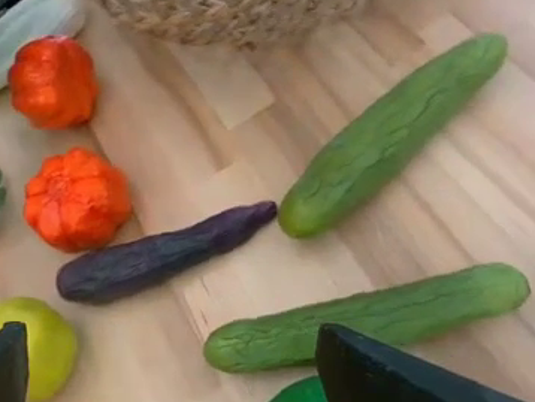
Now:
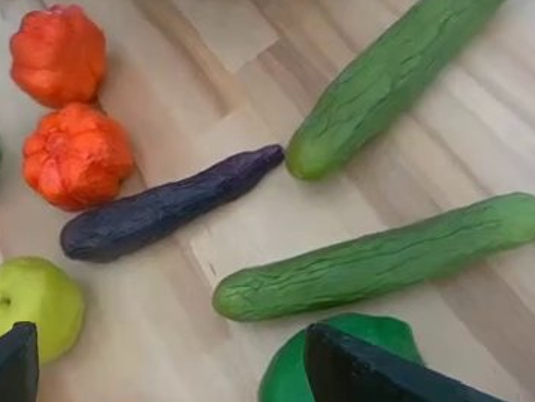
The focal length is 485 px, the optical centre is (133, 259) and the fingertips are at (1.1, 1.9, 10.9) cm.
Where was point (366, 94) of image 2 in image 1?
[357, 161]
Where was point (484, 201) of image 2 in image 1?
[466, 269]
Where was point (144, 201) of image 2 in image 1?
[140, 248]
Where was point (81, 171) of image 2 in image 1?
[80, 215]
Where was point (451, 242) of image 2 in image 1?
[433, 307]
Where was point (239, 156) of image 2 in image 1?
[235, 210]
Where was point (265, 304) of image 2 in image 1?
[255, 357]
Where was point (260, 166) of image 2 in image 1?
[254, 222]
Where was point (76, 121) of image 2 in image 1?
[79, 167]
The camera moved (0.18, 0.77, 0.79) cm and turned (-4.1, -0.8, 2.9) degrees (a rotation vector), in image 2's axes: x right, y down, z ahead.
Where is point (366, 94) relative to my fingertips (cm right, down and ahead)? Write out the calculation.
Match in image 1: (357, 161)
Lens distortion: small
Without the rotation = (357, 161) rotated by (4.1, 0.8, -2.9) degrees = (363, 112)
Disparity in y = 112 - 94 = 18 px
Pixels from centre = 112 - 259 = -147 px
Depth = (focal length * move down - pixels from centre * move ahead) / disparity = (485 * 0.77 - (-147) * 0.79) / 18 = (373.45 - (-116.13)) / 18 = 489.58 / 18 = 27.2 cm
Right of the camera = (x - centre x) * depth / focal length = (366 - 133) * 27.2 / 485 = 13.1 cm
Down from the camera = (y - centre y) * depth / focal length = (94 - 259) * 27.2 / 485 = -9.3 cm
Offset = (right, down, depth) - fingertips = (13.1, -9.3, 27.2) - (1.1, 1.9, 10.9) = (12.0, -11.2, 16.3) cm
Would the fingertips close on that exact spot? no
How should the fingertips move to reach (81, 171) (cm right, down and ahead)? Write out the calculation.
Match in image 1: (80, 215)
Lens distortion: small, but there's too little parallax to triangulate reliably
Depth by eye ≈ 33.4 cm
Right of the camera = (x - centre x) * depth / focal length = (81 - 133) * 33.4 / 485 = -3.6 cm
Down from the camera = (y - centre y) * depth / focal length = (171 - 259) * 33.4 / 485 = -6.1 cm
Offset = (right, down, depth) - fingertips = (-3.6, -6.1, 33.4) - (1.1, 1.9, 10.9) = (-4.7, -8.0, 22.5) cm
Would the fingertips close on that exact spot? no
